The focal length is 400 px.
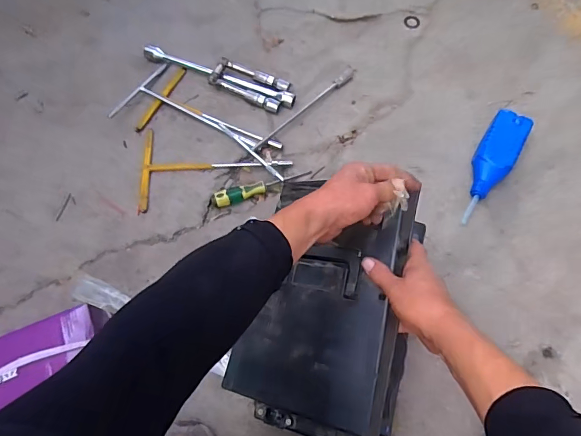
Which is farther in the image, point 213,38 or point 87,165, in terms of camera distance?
point 213,38

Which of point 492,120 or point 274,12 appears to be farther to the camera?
point 274,12

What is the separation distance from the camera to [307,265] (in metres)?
0.542

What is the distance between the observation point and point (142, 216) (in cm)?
73.6

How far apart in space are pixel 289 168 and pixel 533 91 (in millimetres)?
517

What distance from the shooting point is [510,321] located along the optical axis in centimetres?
66.8

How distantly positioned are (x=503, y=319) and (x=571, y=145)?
1.231 ft

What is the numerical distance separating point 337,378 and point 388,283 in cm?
13.1

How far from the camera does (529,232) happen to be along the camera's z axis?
0.740 metres

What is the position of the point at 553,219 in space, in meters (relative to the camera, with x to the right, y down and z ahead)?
(0.478, 0.003, 0.746)

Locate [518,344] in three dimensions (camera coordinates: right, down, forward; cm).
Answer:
(36.7, 20.3, 65.7)

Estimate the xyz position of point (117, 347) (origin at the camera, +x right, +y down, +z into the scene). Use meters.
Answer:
(-0.103, 0.077, 0.236)

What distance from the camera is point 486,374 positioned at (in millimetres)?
332

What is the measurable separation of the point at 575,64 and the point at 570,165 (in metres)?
0.239

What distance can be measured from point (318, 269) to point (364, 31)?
628 mm

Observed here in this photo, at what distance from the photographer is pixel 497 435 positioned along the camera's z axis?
0.306m

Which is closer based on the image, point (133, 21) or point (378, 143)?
point (378, 143)

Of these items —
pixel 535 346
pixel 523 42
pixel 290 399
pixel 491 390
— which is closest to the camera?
pixel 491 390

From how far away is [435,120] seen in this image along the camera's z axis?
0.822 metres

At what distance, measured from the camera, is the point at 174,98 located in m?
0.833

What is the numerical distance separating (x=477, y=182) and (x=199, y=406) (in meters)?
0.609

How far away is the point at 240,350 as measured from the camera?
54.1 cm

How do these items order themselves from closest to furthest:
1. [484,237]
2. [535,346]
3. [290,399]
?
[290,399], [535,346], [484,237]
